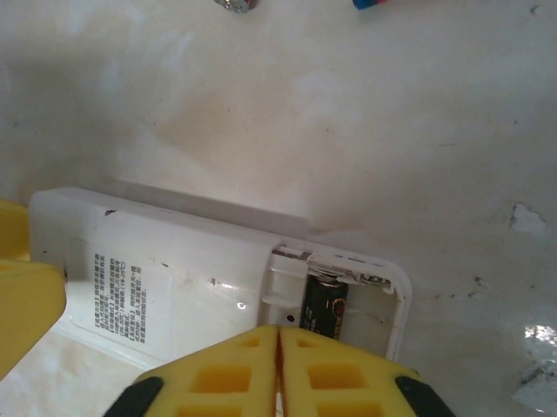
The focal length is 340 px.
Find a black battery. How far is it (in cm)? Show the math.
Pixel: (324, 304)
Endpoints: (303, 302), (344, 310)
Span in pixels = sqrt((344 - 303)**2 + (310 - 302)**2) = 42 px
Physical span ~ 1.1 cm
Depth = focal length * physical span / span in pixels = 340 * 1.1 / 42 = 8.9 cm
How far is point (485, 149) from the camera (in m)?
0.079
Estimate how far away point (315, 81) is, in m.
0.091
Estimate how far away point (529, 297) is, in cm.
8.0
